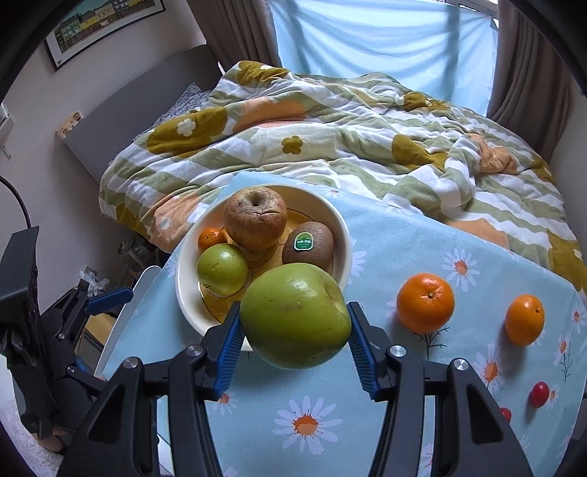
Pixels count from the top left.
Q: In an upside-down mirrored copy of this picture, flipped only top to bottom, which half holds the part of the fruit bowl seen at (204, 310): right or left?
A: left
Q: Suppose a depth-based mist overlay is applied to the picture. Which of the wrinkled brown apple seen at (255, 212) or the large green apple seen at (294, 315) would be hidden less by the mist?
A: the large green apple
Q: With only the camera's flash as light, would the wrinkled brown apple seen at (255, 212) receive more flash light than the large green apple seen at (294, 315)?
A: no
